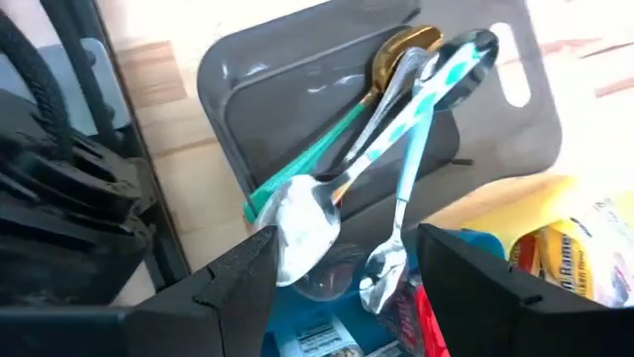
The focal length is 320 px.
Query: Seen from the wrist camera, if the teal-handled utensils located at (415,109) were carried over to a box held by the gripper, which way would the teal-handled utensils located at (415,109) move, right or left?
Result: left
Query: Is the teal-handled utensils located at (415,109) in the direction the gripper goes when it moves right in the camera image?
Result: yes
